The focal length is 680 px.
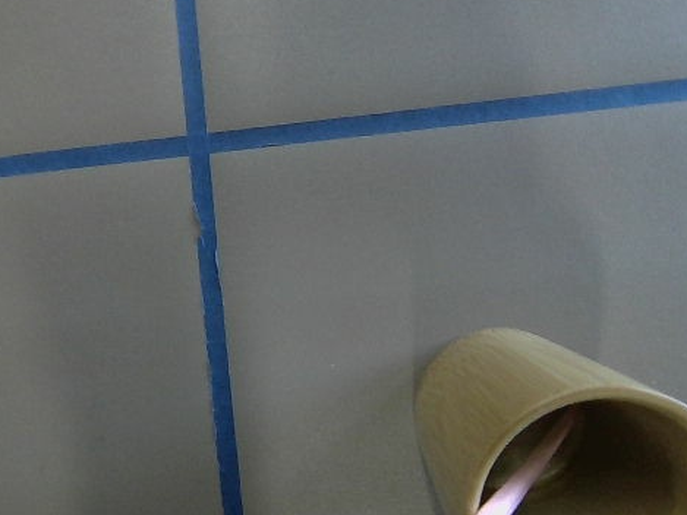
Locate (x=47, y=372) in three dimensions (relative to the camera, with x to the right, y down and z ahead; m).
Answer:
(-0.146, 0.057, 0.328)

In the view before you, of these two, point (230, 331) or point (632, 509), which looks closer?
point (632, 509)

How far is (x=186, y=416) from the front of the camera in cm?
32.9

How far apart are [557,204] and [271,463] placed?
0.184 m

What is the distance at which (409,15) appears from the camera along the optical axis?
1.062 ft

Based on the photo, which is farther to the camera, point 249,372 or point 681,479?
point 249,372

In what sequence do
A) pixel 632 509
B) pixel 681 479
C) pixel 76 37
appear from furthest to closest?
pixel 76 37
pixel 632 509
pixel 681 479

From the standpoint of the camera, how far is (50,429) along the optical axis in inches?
12.96

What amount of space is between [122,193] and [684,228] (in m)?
0.268

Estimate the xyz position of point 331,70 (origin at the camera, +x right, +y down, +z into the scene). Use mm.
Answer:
(-6, -90, 324)

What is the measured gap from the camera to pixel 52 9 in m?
0.322

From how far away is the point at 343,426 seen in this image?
330mm

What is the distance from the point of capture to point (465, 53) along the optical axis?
32.4 cm

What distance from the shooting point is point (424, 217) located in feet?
1.073

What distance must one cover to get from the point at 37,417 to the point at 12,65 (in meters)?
0.176

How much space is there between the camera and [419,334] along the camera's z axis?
0.329m

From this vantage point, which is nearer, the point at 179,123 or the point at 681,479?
the point at 681,479

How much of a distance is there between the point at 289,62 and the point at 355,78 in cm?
3.3

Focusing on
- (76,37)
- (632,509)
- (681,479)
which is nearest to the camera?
(681,479)

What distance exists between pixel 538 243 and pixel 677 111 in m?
0.089

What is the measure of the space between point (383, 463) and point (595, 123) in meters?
0.190

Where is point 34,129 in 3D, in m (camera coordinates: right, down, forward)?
(-0.153, -0.063, 0.324)

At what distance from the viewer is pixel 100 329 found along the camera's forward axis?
1.075ft
